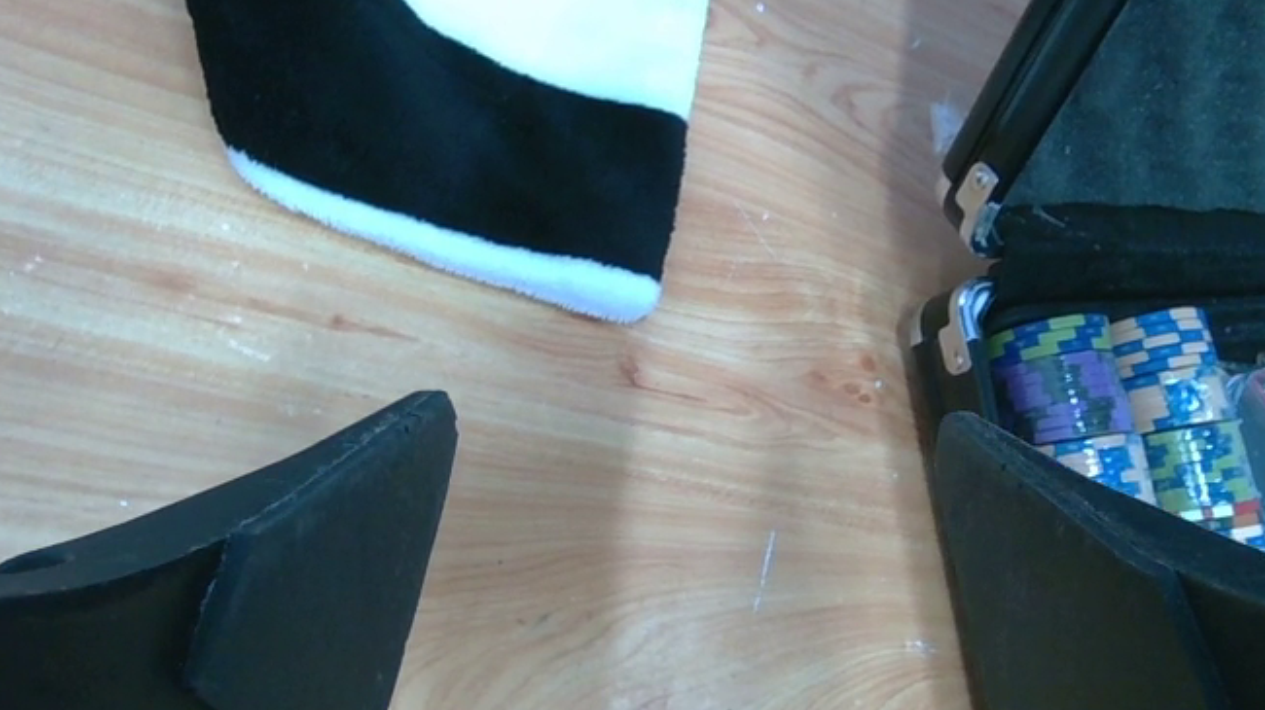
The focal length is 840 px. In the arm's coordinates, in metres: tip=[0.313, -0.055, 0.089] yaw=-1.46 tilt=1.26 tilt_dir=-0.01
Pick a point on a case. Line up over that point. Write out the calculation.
Case: at (1230, 154)
Where the gripper would land: (584, 491)
Offset right in the image ≈ 0.190 m
Offset up in the image ≈ 0.113 m
Image right, in the arm's axes = (cos(yaw), sin(yaw)) = (cos(-1.46), sin(-1.46)) = (0.111, -0.994)
Image up, in the arm's axes = (-sin(yaw), cos(yaw)) = (0.994, 0.111)
Move = offset right * image right + offset up * image up = 0.190 * (0.111, -0.994) + 0.113 * (0.994, 0.111) = (0.133, -0.176) m
New position = tip + move = (0.313, -0.055) + (0.133, -0.176) = (0.446, -0.231) m
Distance to move = sqrt(0.133^2 + (-0.176)^2) = 0.221 m
Lined up already (within 0.02 m)? 0.221 >= 0.02, so no
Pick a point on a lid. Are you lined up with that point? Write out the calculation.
Lid: at (1252, 67)
Where the gripper would land: (584, 491)
Offset right in the image ≈ 0.168 m
Offset up in the image ≈ 0.122 m
Image right, in the arm's axes = (cos(yaw), sin(yaw)) = (cos(-1.46), sin(-1.46)) = (0.111, -0.994)
Image up, in the arm's axes = (-sin(yaw), cos(yaw)) = (0.994, 0.111)
Move = offset right * image right + offset up * image up = 0.168 * (0.111, -0.994) + 0.122 * (0.994, 0.111) = (0.140, -0.153) m
New position = tip + move = (0.313, -0.055) + (0.140, -0.153) = (0.453, -0.208) m
Distance to move = sqrt(0.140^2 + (-0.153)^2) = 0.207 m
Lined up (within 0.02 m)? 0.207 >= 0.02, so no
